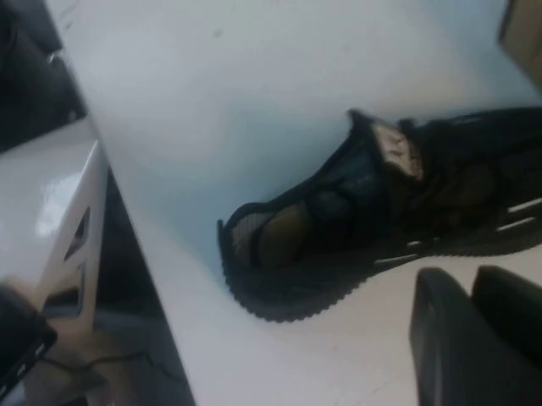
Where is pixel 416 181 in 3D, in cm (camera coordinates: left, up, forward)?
(-9.1, 1.6, 30.5)

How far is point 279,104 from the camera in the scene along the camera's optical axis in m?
0.41

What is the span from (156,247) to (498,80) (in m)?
0.29

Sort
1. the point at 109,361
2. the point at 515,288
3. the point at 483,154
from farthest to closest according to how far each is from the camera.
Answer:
1. the point at 109,361
2. the point at 483,154
3. the point at 515,288

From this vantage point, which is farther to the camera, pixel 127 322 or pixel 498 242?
pixel 127 322

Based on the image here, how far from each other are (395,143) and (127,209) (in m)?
0.21

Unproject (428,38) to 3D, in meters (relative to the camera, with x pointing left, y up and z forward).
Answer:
(-0.131, 0.136, 0.410)

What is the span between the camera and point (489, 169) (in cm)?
30.1

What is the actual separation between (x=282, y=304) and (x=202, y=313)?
6.4cm

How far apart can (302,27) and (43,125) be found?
0.23 metres

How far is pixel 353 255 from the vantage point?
1.043 feet

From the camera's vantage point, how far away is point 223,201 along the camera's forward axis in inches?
15.22

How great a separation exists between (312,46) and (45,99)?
0.711ft

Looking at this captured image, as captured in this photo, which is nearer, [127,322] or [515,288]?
[515,288]

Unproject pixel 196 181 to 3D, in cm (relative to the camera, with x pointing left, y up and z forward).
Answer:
(5.3, 2.1, 39.6)

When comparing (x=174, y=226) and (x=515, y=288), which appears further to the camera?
(x=174, y=226)

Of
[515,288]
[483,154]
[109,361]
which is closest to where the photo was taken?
[515,288]

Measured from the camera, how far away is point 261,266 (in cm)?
35.1

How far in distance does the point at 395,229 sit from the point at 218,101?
18.8 cm

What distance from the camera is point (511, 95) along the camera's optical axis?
381mm

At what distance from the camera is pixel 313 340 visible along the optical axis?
1.123 feet

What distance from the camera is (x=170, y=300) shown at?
36.7 cm

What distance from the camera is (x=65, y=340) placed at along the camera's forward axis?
14.86 inches
